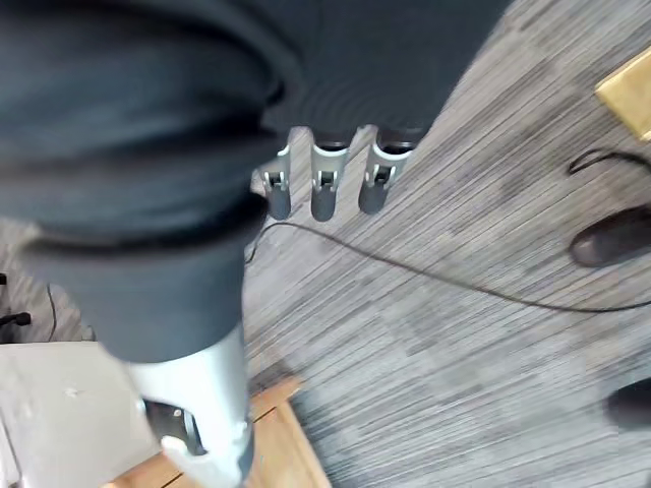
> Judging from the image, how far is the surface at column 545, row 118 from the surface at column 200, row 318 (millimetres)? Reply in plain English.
The vector from the surface at column 545, row 118 to the surface at column 200, row 318 has a length of 621 millimetres.
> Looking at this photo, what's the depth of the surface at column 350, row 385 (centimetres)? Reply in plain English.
Relative to the camera, the surface at column 350, row 385 sits at a depth of 66.0 centimetres.
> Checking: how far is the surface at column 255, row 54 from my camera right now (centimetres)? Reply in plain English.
In camera coordinates, the surface at column 255, row 54 has a depth of 4.7 centimetres.
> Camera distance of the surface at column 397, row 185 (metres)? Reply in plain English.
The depth of the surface at column 397, row 185 is 0.612 metres.
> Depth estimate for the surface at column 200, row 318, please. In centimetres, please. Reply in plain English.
The surface at column 200, row 318 is at a depth of 6.0 centimetres.
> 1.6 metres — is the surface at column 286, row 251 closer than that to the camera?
Yes
